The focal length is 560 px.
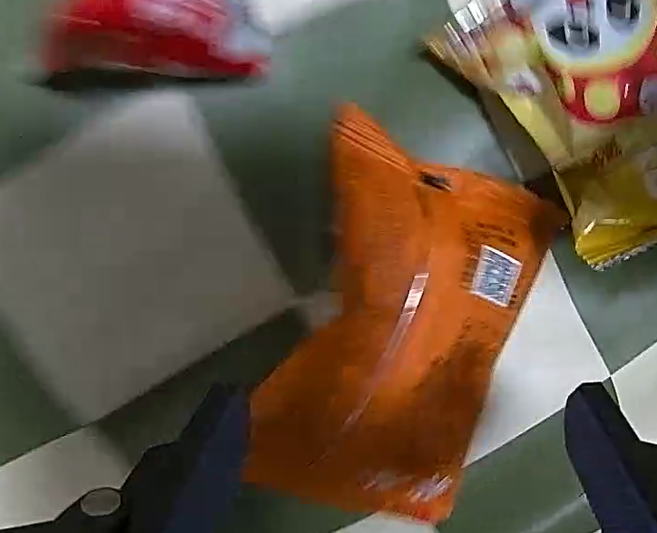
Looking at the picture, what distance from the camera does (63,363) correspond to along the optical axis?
160 millimetres

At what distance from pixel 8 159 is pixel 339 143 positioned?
0.316ft

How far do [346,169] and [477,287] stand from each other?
54mm

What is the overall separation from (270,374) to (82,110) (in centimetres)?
9.5

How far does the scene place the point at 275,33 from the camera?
14.4 centimetres

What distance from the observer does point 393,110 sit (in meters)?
0.155

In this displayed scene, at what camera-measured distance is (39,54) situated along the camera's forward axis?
133 mm

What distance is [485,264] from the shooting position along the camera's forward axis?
16.5 cm

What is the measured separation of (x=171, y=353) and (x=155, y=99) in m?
0.074

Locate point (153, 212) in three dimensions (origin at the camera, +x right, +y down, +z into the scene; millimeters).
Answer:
(-50, -15, 153)

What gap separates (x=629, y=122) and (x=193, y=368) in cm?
15.3

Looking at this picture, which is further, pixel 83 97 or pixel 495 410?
pixel 495 410

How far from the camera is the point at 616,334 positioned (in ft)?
0.610

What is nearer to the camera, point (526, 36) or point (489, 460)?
point (526, 36)

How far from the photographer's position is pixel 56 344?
15.8 centimetres

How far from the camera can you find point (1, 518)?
6.69 inches

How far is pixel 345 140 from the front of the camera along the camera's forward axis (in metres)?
0.152

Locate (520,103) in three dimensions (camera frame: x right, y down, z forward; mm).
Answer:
(55, -48, 152)

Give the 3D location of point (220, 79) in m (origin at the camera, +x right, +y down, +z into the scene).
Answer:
(-0.030, -0.050, 0.145)

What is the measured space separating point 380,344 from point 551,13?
113 mm
